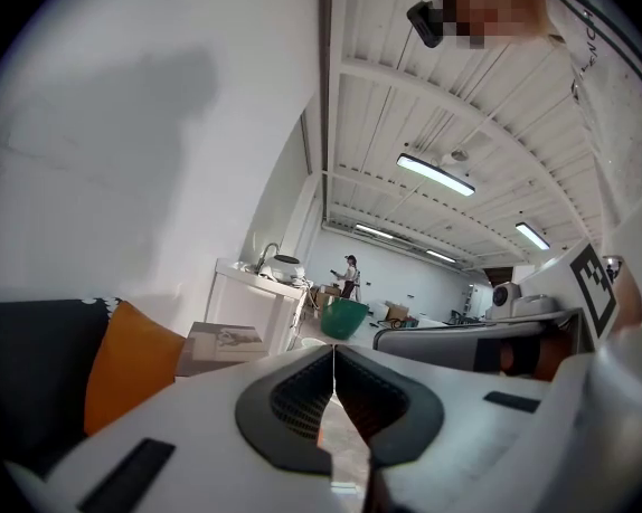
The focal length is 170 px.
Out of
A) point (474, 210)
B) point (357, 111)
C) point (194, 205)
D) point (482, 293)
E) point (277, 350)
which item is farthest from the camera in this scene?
point (482, 293)

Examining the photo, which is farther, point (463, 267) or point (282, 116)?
point (463, 267)

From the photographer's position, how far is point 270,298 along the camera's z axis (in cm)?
87.8

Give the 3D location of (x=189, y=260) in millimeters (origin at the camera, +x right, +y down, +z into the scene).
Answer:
(-596, 15, 665)

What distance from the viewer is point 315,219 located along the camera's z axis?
13.673 feet

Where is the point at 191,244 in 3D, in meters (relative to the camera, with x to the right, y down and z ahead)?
(-0.574, -0.059, 0.656)

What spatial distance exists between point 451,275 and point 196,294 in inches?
218.34

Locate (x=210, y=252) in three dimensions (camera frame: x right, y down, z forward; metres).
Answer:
(-0.577, -0.027, 0.807)

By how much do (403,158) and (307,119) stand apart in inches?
49.85

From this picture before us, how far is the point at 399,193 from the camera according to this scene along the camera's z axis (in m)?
2.88

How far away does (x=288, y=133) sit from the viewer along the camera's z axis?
119.4 cm

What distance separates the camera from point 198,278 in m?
0.75

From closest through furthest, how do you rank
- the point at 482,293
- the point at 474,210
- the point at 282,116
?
the point at 282,116
the point at 474,210
the point at 482,293

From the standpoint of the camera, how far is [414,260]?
428.8 cm

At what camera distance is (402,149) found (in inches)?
79.12

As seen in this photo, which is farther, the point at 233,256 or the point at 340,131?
the point at 340,131

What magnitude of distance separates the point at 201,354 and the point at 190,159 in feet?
2.18

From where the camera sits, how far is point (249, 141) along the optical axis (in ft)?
2.64

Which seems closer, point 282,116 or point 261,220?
point 282,116

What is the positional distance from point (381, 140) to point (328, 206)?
2429mm

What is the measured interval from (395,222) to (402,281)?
5.298 ft

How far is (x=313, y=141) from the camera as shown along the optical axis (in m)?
2.13

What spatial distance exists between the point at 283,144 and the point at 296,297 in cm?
116.4
